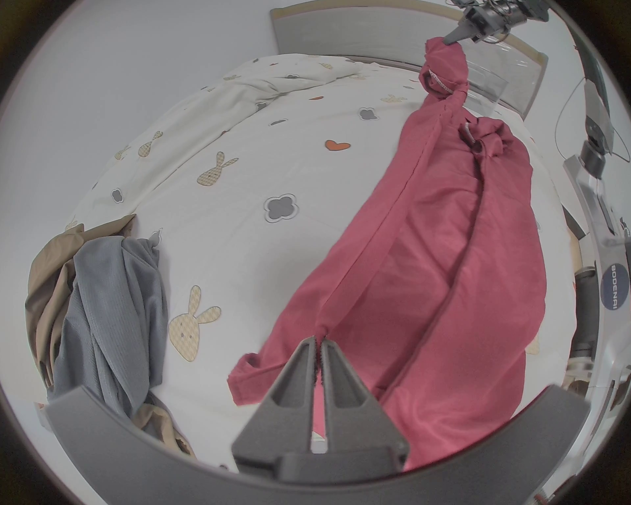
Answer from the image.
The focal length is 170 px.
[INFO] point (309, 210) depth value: 202 mm.
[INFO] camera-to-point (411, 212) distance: 169 mm.
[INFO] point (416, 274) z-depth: 139 mm.
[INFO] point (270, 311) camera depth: 158 mm.
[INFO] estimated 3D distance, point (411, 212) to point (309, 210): 116 mm.
